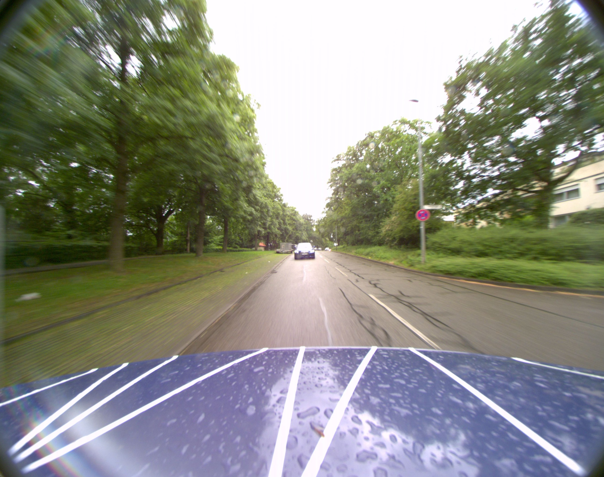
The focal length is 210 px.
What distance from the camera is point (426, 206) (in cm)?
1543

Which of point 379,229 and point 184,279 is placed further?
point 379,229

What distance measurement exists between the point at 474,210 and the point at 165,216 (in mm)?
30538

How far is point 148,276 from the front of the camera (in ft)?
25.9

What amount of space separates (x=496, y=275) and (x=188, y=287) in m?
11.0

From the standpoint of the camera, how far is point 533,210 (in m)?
10.7

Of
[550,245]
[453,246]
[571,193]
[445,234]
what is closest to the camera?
[550,245]

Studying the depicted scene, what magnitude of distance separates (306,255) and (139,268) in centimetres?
1169

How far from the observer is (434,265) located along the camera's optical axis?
10.0 metres

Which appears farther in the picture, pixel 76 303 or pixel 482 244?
pixel 482 244

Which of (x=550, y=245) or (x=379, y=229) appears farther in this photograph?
(x=379, y=229)

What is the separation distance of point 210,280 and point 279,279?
2.89 metres

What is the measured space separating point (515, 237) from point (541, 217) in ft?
12.2

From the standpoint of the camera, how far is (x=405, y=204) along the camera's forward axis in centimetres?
1494

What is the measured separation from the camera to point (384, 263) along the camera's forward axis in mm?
14245

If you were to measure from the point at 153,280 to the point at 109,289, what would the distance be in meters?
1.58

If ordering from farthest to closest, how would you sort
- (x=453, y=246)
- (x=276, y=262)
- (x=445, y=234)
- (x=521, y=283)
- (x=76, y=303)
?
(x=276, y=262) > (x=445, y=234) > (x=453, y=246) > (x=521, y=283) > (x=76, y=303)

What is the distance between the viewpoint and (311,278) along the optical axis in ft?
29.7

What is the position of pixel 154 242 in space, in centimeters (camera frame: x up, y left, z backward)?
(-22, 2072, -2957)

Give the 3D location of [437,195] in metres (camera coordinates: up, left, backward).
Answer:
(3.01, -8.88, -14.07)

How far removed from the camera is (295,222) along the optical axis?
72.8 metres

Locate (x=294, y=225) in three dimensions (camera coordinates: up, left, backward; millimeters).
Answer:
(5337, 2858, -72279)

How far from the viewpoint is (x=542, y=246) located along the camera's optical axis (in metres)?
8.29
